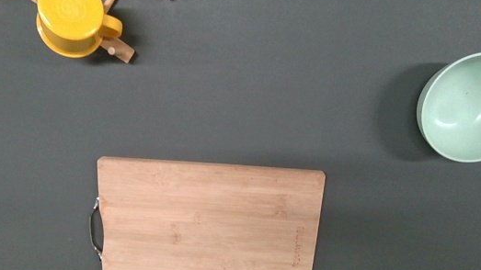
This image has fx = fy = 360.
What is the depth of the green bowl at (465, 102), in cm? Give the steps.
True size ≈ 13.0 cm
Opposite edges: (463, 58), (463, 162)
Size in the image = 162 - 58 = 104 px
Depth = focal length * true size / size in the image = 360 * 13.0 / 104 = 45.0 cm
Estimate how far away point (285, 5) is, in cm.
45.9
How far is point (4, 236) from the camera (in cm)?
57.2
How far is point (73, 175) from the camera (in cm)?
53.7
